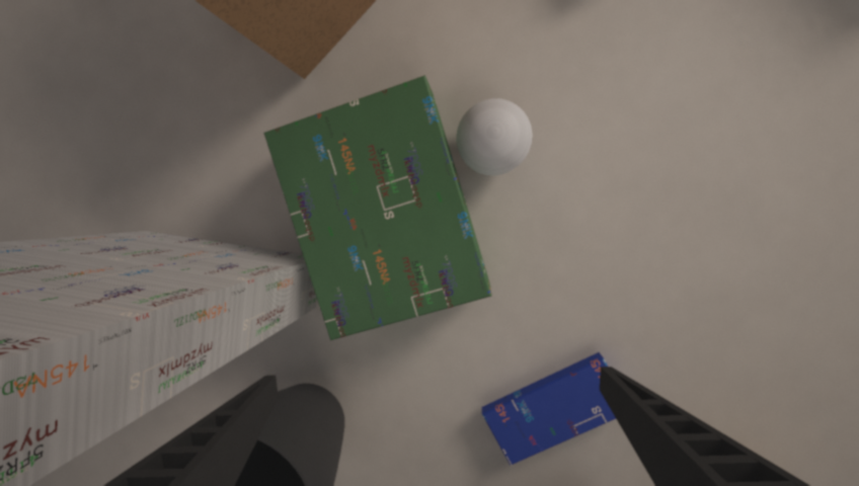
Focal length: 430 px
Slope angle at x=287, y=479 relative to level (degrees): 77°
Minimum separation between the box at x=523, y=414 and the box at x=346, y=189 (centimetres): 5.6 centimeters
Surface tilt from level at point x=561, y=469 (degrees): 0°
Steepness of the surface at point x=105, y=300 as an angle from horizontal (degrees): 90°
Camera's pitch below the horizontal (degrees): 82°
